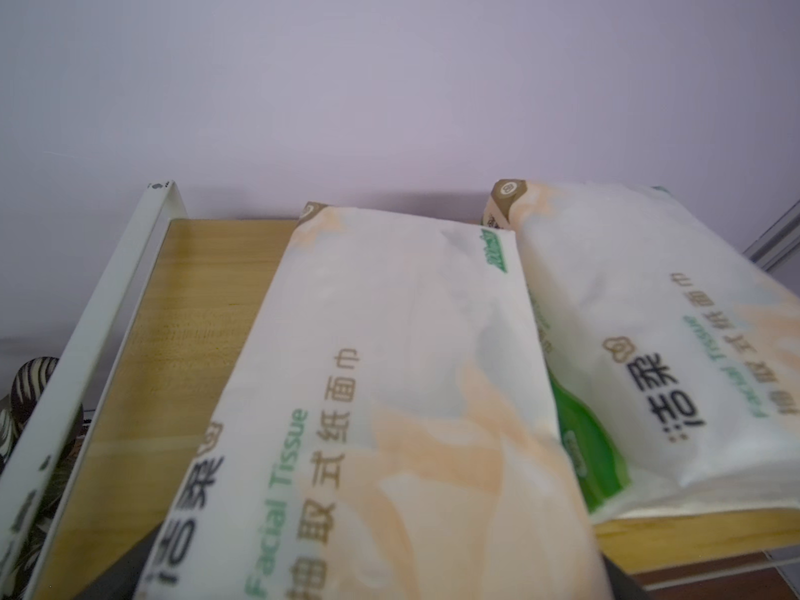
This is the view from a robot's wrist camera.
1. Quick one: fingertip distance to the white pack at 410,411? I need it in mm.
Roughly 40 mm
